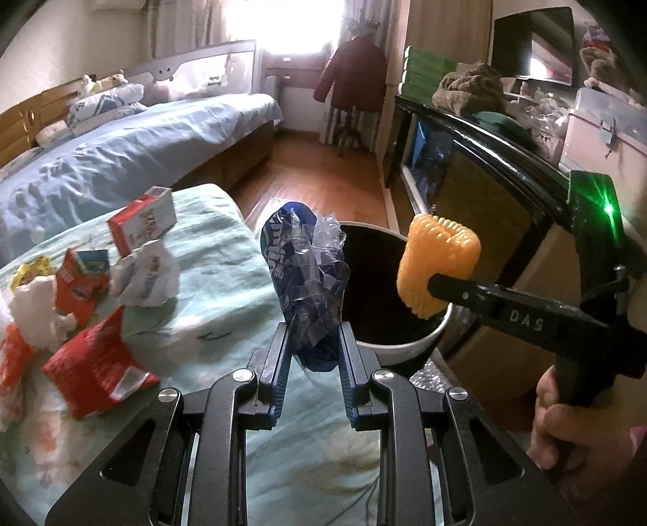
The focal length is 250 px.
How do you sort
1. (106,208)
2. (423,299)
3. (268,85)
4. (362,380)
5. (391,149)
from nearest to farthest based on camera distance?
1. (362,380)
2. (423,299)
3. (106,208)
4. (391,149)
5. (268,85)

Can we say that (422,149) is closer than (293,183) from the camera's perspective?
Yes

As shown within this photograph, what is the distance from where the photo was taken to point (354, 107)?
6.026 feet

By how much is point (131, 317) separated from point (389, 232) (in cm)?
32.5

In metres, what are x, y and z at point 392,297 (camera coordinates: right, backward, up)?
(0.122, -0.360, -0.048)

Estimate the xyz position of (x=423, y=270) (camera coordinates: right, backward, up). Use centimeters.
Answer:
(8.4, -17.4, -0.3)

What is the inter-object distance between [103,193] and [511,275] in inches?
32.66

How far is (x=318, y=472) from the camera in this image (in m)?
0.111

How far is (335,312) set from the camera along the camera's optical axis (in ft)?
0.377

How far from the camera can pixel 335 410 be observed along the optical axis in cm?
14.4

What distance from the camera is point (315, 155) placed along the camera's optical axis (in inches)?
76.98

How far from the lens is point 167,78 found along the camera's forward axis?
140.2cm

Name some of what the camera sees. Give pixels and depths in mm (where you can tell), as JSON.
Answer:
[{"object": "red packet", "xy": [97, 364]}, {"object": "desk", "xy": [218, 259], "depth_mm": 236}, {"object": "bed", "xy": [134, 150], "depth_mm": 506}, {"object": "net", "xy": [439, 267]}, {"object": "bin", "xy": [404, 344]}]

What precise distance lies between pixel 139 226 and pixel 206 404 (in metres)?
0.234

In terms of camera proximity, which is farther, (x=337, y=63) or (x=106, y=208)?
(x=337, y=63)

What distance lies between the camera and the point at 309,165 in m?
1.753

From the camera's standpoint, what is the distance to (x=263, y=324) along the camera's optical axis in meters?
0.188

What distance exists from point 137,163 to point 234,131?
0.638m
